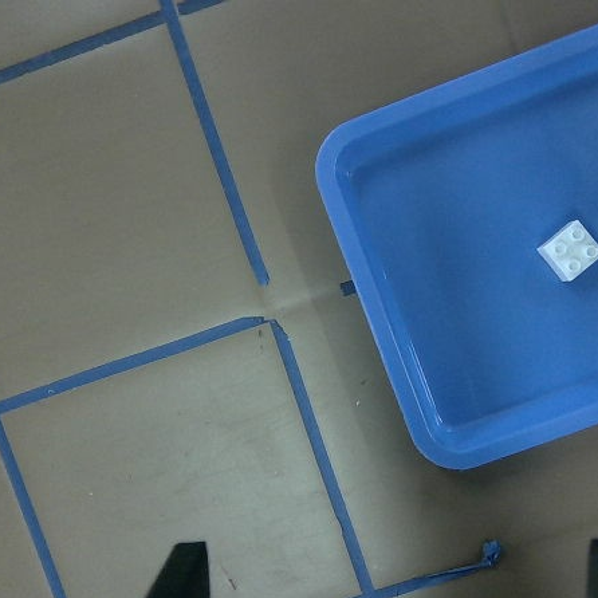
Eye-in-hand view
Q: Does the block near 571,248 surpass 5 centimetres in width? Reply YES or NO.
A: NO
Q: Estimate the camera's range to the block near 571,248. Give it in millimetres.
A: The block near 571,248 sits about 452 millimetres away.
